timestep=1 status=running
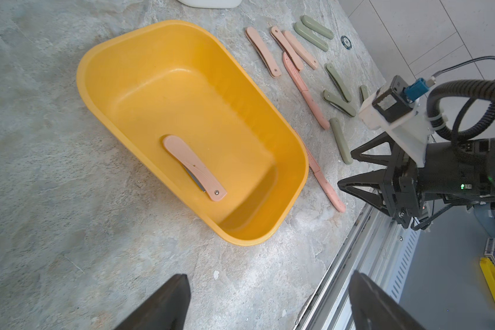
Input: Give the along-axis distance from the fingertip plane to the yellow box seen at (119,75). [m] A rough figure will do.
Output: About 0.17 m
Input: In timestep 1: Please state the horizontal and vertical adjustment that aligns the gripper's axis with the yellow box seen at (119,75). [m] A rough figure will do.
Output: Left: 0.16 m, up: 0.08 m
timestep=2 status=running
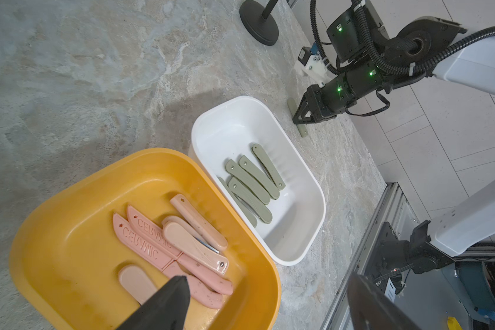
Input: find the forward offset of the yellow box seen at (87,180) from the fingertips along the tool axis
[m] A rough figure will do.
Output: About 0.09 m
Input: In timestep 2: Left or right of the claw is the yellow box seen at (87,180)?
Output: Left
